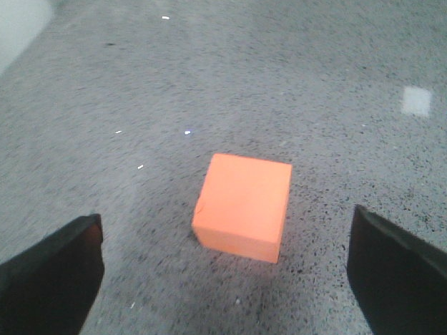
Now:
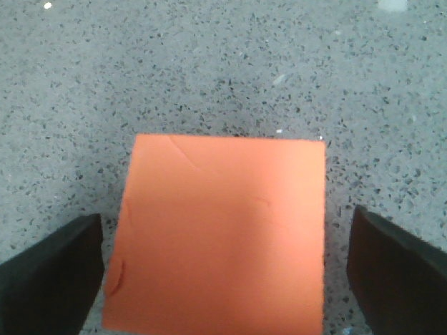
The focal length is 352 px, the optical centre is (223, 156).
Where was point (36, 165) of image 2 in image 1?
[150, 170]
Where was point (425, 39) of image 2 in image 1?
[362, 133]
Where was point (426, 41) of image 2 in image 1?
[363, 134]
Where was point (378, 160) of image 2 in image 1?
[328, 190]
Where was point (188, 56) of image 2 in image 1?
[236, 125]
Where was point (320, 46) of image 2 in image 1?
[306, 130]
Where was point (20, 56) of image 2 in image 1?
[148, 115]
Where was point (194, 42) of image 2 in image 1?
[240, 119]
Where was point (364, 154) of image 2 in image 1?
[321, 186]
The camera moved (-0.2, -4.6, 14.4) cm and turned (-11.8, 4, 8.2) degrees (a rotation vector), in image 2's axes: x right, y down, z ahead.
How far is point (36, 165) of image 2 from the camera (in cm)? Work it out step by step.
Match in image 1: (150, 170)
Lens distortion: small
Without the rotation = (150, 170) rotated by (11.8, -4, -8.2) degrees = (121, 109)
Parallax in x = 121 - 36 = 85 px
Pixels from centre = 121 - 223 = -102 px
Depth = (focal length * move right - pixels from centre * move ahead) / parallax = (352 * (-0.2) - (-102) * 14.4) / 85 = (-70.4 - (-1468.8)) / 85 = 1398.4 / 85 = 16.5 cm
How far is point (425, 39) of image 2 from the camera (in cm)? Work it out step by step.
Match in image 1: (362, 133)
Lens distortion: small
Without the rotation = (362, 133) rotated by (11.8, -4, -8.2) degrees = (329, 41)
Parallax in x = 329 - 425 = -96 px
Pixels from centre = 329 - 223 = 106 px
Depth = (focal length * move right - pixels from centre * move ahead) / parallax = (352 * (-0.2) - 106 * 14.4) / (-96) = (-70.4 - 1526.4) / (-96) = -1596.8 / (-96) = 16.6 cm
